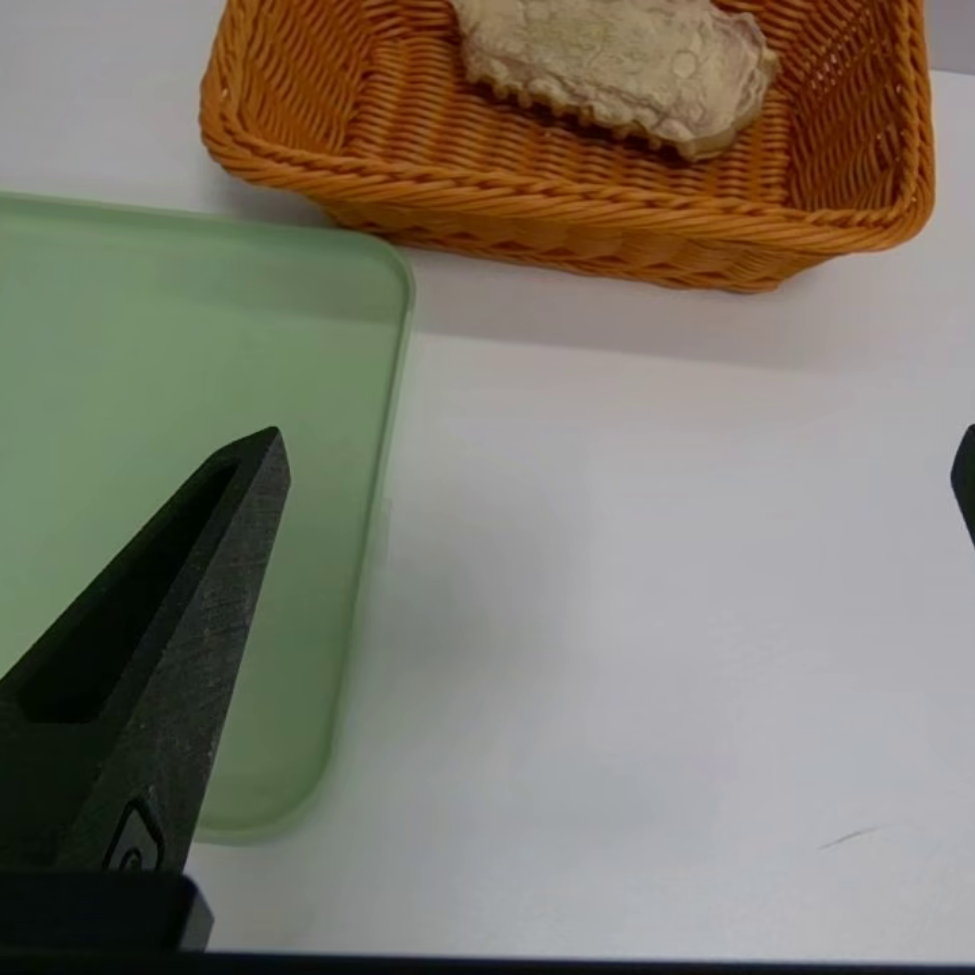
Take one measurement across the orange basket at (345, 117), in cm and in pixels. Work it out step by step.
Real span ≈ 28.9 cm
Opposite edges: (207, 145), (930, 145)
Span in pixels = 930 - 207 = 723 px
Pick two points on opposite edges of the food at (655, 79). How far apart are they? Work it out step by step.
Real span ≈ 14.5 cm
Opposite edges: (470, 79), (772, 79)
Span in pixels = 772 - 470 = 302 px
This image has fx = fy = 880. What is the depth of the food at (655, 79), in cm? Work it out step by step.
Depth = focal length × real span / span in pixels = 880 × 14.5 / 302 = 42.3 cm
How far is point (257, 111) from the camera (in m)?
0.369
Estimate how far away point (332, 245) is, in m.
0.418
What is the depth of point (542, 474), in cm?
38.8
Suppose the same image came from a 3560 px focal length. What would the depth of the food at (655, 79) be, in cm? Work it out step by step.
Depth = focal length × real span / span in pixels = 3560 × 14.5 / 302 = 170.9 cm
